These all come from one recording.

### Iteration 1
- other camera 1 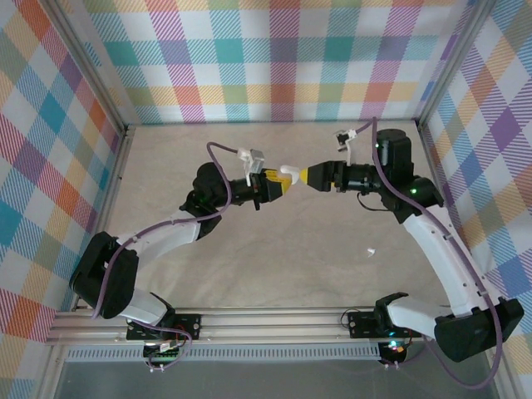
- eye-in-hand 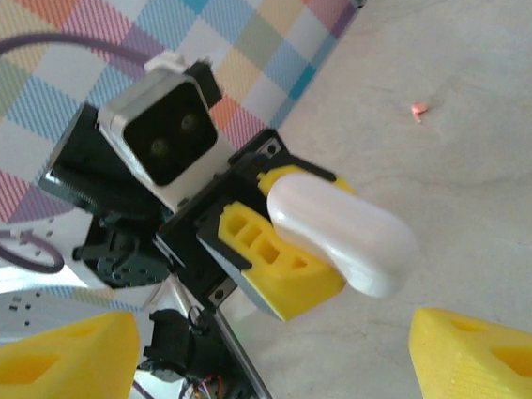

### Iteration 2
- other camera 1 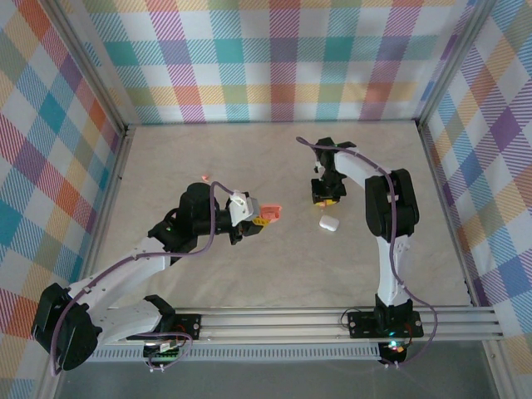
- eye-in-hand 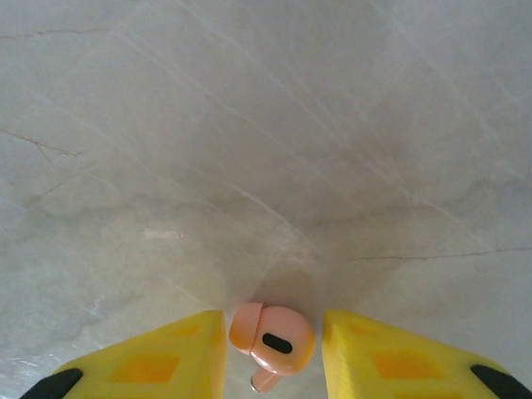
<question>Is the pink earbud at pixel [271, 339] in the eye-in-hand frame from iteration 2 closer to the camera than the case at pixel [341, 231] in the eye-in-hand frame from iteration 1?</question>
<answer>yes</answer>
